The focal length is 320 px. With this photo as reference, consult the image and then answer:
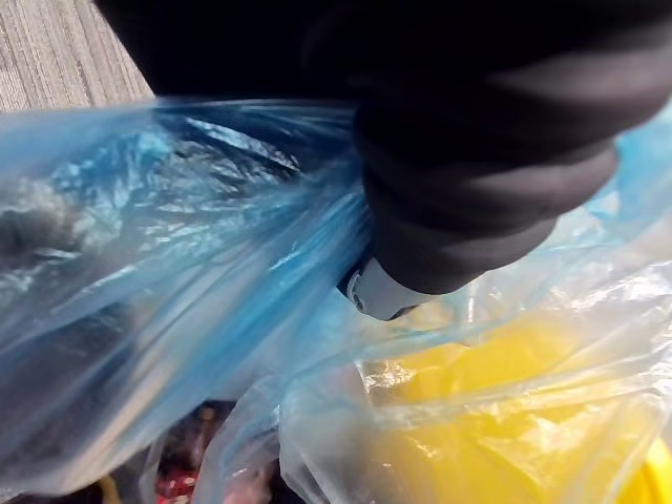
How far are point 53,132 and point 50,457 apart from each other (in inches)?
4.52

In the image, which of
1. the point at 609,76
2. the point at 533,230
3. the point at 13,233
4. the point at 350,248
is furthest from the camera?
the point at 13,233

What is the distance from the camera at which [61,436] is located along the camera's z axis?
0.113 m

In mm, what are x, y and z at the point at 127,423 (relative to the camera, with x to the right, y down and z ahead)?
(-82, 62, 120)

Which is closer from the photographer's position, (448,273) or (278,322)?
(448,273)

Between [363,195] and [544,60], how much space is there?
0.184 ft

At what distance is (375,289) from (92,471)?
0.432ft

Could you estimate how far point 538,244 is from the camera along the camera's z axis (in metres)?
0.079

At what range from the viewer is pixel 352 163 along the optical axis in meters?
0.100

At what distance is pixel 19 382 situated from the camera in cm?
17.8

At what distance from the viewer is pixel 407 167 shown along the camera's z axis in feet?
0.206

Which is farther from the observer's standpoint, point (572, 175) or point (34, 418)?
point (34, 418)

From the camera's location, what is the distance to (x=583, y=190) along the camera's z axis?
6.5cm

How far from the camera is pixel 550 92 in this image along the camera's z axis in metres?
0.072

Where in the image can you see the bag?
(158, 294)

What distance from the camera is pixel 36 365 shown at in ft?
0.595

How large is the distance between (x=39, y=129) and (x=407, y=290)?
5.35 inches

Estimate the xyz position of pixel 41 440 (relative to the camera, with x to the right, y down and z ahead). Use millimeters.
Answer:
(-106, 63, 109)
